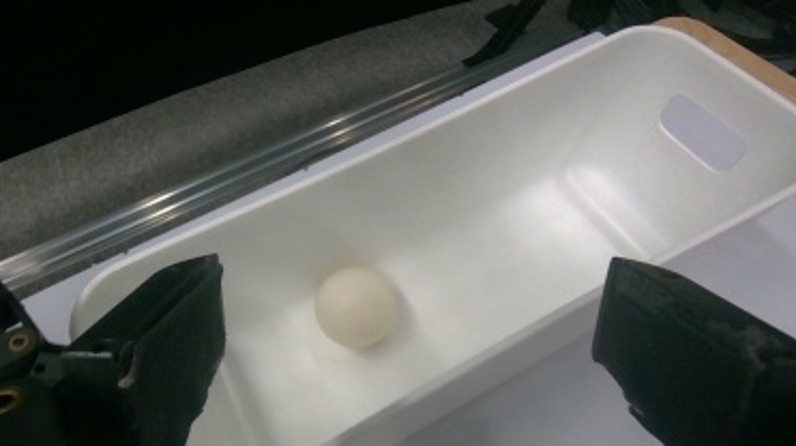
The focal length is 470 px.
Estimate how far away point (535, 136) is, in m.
0.25
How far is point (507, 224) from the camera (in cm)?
27.4
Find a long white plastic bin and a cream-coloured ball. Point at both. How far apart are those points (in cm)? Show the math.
Long white plastic bin: pixel (509, 129), depth ~ 22.9 cm
Cream-coloured ball: pixel (355, 307), depth ~ 24.3 cm
Gap in the image plane ~ 11.7 cm
Depth gap = 24.3 - 22.9 = 1.4 cm
Straight-line distance = sqrt(gap in the image plane**2 + depth gap**2) = sqrt(11.7**2 + 1.4**2) = 11.8 cm
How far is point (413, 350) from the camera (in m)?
0.24
